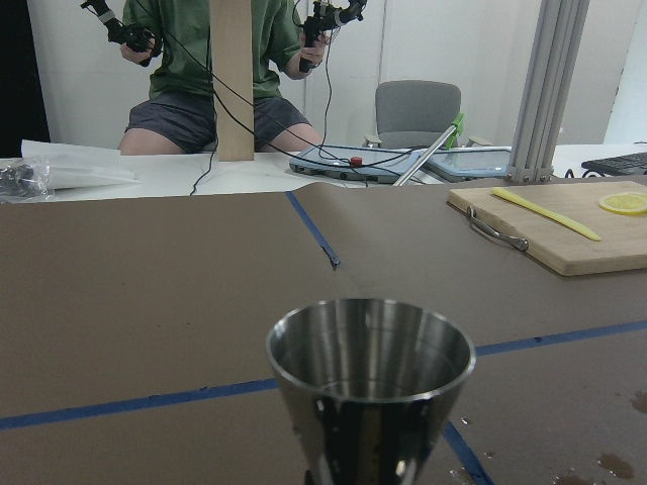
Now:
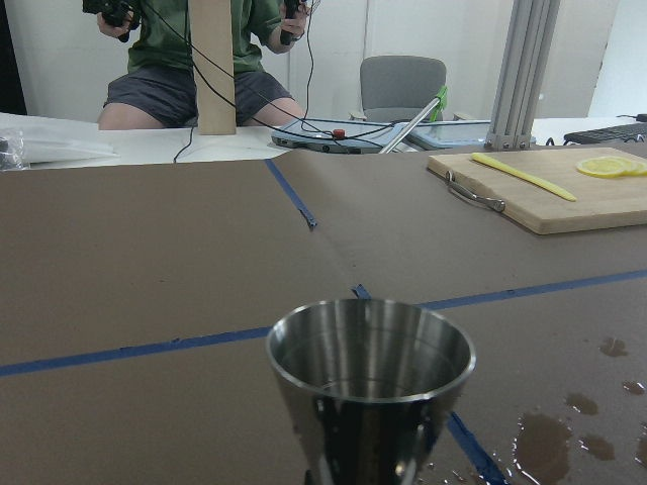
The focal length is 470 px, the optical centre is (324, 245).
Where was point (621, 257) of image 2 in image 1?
out of view
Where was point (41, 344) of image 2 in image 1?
[71, 390]
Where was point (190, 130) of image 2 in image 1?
[210, 157]
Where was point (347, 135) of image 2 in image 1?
[364, 163]
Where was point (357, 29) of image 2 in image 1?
[373, 55]
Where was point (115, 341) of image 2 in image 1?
[144, 388]
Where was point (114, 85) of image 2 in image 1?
[136, 110]
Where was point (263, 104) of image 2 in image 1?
[280, 130]
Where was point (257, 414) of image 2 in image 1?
[287, 472]
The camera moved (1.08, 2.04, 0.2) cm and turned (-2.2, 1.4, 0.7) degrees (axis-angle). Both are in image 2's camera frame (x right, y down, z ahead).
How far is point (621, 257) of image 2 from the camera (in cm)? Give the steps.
Same point in image 1: out of view, so can't triangulate
Depth: about 43.0 cm
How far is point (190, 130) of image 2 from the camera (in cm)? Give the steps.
Same point in image 1: (210, 157)
Lens distortion: small
With the camera's turn undone = (210, 157) rotated by (2.2, -1.4, -0.7) degrees = (196, 139)
Parallax in y = 139 - 130 = 9 px, too small to triangulate
Depth: about 125.3 cm
